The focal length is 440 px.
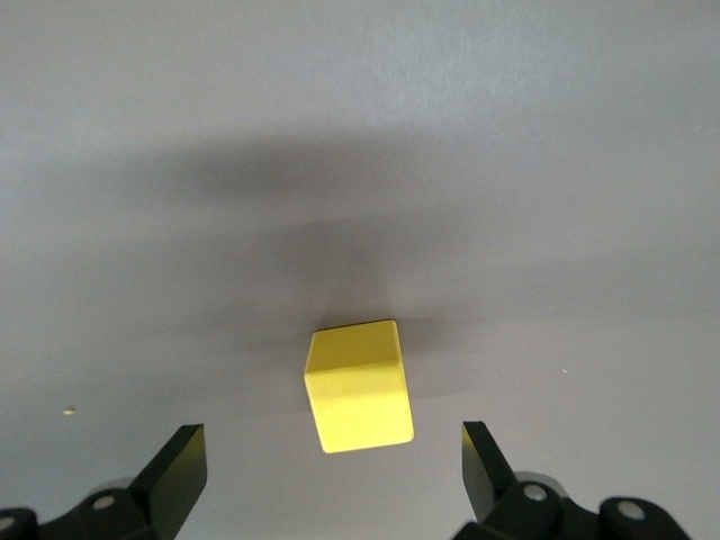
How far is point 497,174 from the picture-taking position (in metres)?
0.229

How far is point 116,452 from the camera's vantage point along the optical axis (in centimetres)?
29.3

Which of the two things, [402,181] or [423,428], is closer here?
[402,181]

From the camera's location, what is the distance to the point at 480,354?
0.265m

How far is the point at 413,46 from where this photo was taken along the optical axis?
0.687 feet

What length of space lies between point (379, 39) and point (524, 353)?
19.4cm

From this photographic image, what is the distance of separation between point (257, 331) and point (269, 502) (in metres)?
0.135

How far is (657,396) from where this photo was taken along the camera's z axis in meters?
0.273

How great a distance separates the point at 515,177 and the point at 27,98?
0.254 m

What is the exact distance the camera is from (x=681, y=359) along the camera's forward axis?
0.264 metres

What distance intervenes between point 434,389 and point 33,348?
251mm

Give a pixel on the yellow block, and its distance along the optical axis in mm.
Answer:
[358, 386], 218 mm

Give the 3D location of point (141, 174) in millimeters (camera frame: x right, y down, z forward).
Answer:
(-119, -52, 232)

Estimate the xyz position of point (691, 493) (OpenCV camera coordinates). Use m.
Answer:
(0.227, 0.153, 0.298)

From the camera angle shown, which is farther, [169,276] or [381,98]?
[169,276]

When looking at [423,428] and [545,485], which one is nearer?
[545,485]

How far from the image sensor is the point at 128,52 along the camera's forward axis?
0.212 meters

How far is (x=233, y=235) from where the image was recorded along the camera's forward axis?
0.242 metres
